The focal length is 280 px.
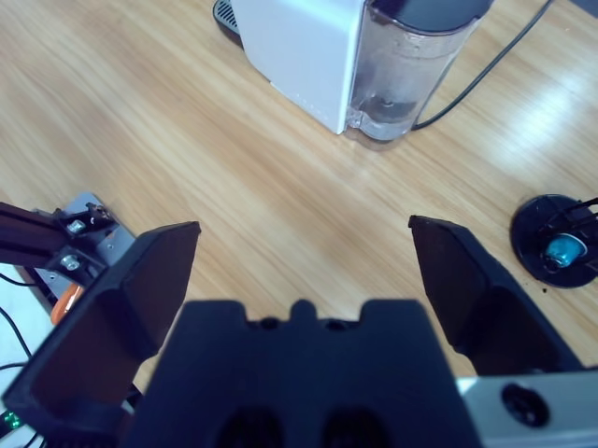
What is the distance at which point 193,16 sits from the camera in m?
0.42

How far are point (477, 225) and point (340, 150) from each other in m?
0.19

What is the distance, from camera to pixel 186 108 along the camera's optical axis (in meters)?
0.38

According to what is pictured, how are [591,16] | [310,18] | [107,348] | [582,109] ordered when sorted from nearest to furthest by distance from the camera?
[107,348]
[310,18]
[582,109]
[591,16]

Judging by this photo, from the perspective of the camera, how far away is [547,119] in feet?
1.17

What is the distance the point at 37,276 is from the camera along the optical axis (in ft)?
1.10

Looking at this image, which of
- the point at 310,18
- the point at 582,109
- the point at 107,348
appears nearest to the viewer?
the point at 107,348

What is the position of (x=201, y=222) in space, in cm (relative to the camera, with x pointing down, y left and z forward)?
(-1.8, 13.0, 34.4)

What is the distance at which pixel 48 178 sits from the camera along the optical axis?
36.7 cm

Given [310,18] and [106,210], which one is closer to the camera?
[310,18]

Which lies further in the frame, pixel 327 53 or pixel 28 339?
pixel 28 339

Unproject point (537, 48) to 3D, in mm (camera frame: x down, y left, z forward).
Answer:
(-268, -328, 379)

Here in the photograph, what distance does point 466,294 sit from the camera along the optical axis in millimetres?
81

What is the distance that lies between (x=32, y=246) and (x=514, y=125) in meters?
0.56

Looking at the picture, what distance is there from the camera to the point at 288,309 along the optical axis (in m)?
0.32

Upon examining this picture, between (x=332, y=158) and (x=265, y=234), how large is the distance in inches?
5.13

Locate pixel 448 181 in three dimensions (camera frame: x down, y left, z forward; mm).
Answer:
(-69, -177, 344)

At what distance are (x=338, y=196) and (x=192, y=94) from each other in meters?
0.25

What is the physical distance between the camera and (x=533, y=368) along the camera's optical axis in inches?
2.41

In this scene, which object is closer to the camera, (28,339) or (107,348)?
(107,348)

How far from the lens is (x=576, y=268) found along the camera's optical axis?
12.01 inches

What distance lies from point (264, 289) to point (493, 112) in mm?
372

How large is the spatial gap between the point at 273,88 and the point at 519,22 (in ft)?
1.23
